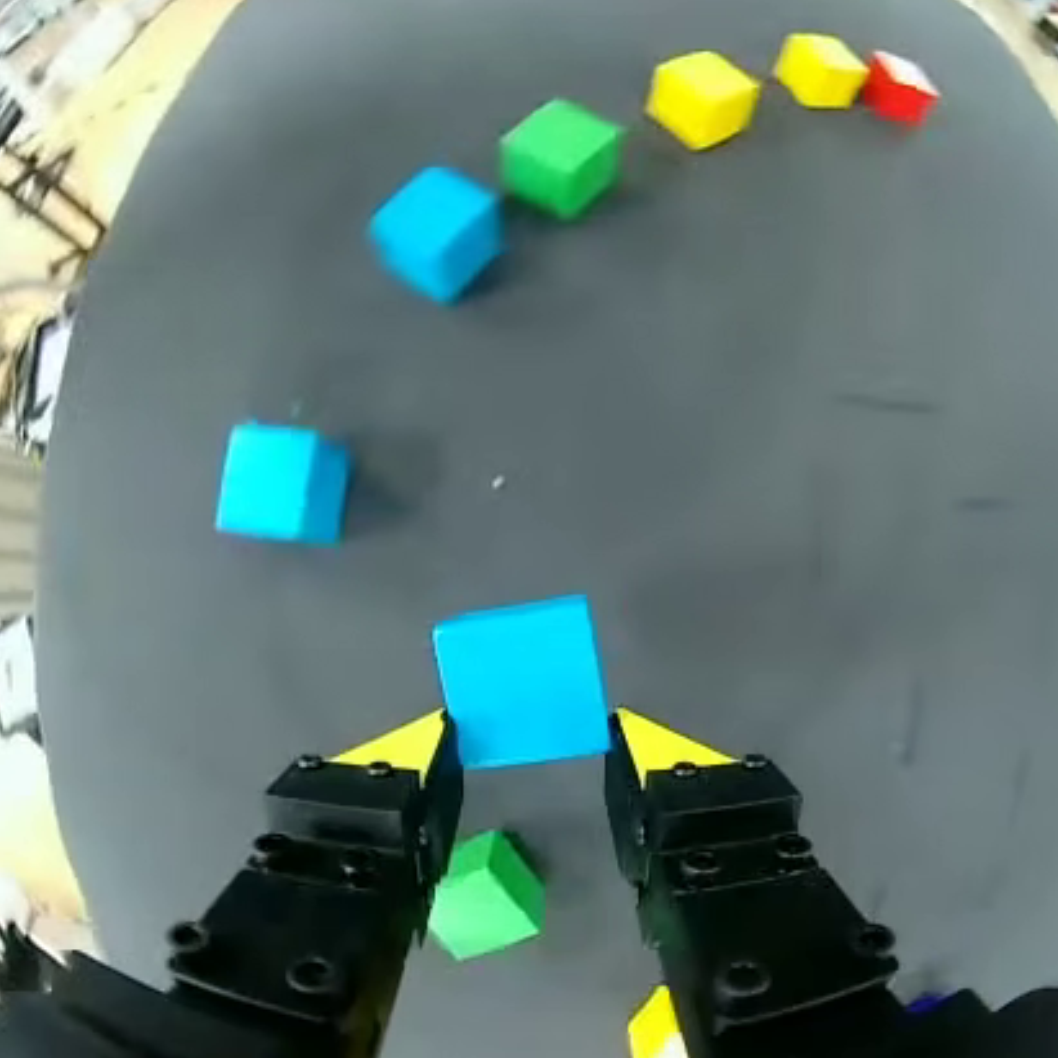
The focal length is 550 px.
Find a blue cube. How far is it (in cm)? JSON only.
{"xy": [521, 678], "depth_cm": 10.2}
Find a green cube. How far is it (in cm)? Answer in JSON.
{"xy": [562, 153], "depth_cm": 15.2}
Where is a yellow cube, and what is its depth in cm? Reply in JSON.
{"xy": [704, 99], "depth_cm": 15.8}
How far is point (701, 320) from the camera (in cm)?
17.6
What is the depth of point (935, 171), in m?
0.186
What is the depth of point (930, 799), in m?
0.158
